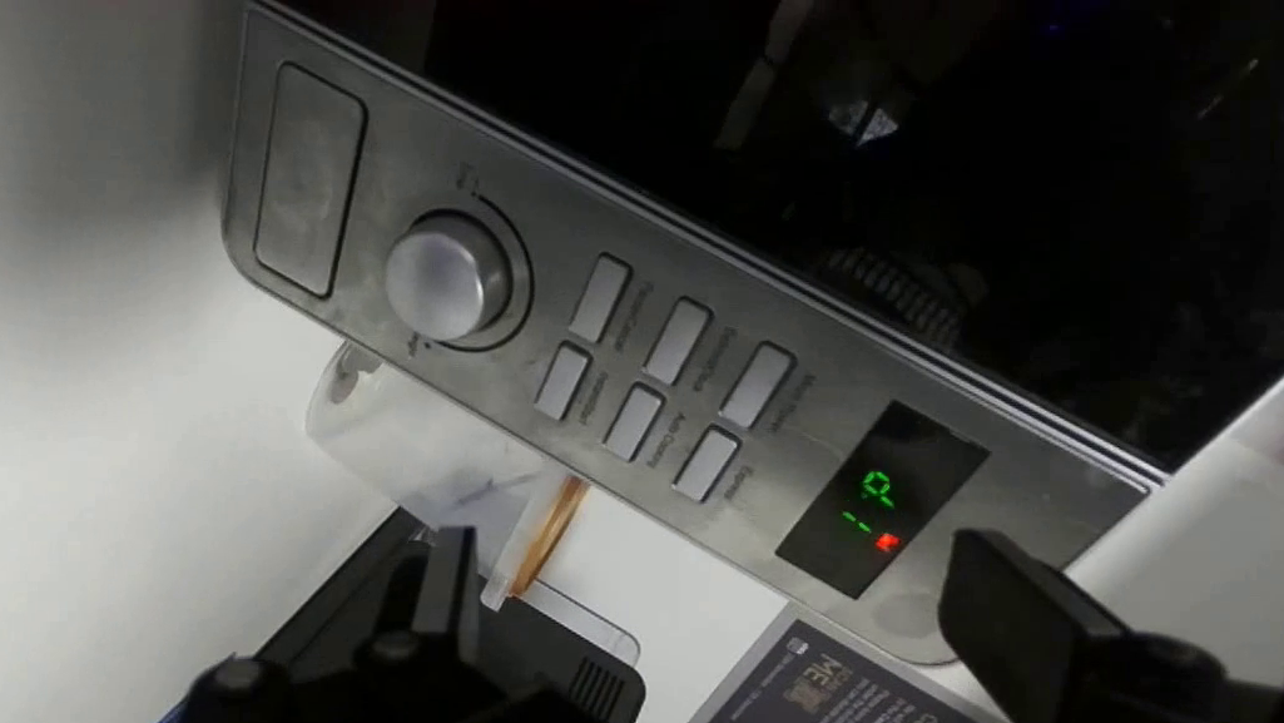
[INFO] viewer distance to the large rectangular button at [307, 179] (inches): 9.6
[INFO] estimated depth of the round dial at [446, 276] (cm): 22.8
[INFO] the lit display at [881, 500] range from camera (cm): 21.9
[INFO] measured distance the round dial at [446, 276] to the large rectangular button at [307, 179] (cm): 5.1
